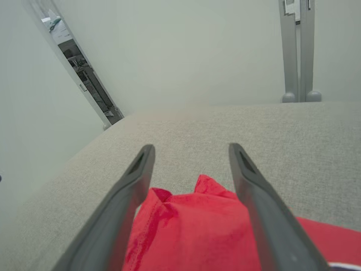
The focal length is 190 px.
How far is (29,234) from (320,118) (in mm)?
513

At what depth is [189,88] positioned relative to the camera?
80.1 centimetres

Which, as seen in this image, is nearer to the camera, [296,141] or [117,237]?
[117,237]

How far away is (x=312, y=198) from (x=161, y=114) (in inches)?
15.10

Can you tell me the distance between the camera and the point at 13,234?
0.335 m

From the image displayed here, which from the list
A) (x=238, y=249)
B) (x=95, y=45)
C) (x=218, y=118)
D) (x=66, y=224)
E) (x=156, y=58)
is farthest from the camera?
(x=95, y=45)

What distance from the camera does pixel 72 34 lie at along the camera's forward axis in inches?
38.28

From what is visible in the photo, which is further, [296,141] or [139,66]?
[139,66]

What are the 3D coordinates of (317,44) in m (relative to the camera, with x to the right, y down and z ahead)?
(0.368, -0.246, 0.480)

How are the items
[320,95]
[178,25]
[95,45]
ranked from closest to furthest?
1. [320,95]
2. [178,25]
3. [95,45]

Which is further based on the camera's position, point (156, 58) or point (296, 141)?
point (156, 58)

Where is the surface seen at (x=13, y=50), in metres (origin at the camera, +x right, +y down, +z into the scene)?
(-0.622, -0.314, 0.668)

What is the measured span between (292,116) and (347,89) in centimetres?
37.4

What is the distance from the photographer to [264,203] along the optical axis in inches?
2.75

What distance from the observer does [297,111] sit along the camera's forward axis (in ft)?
1.003

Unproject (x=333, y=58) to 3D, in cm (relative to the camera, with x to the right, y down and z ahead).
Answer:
(41.3, -21.0, 48.0)

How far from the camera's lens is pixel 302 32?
0.483 m

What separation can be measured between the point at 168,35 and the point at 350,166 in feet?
2.261

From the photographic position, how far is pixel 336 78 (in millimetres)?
504

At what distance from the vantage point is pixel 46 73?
30.15 inches

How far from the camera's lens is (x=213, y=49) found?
0.637 meters

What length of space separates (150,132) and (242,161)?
34.9 centimetres

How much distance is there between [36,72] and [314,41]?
3.190 feet
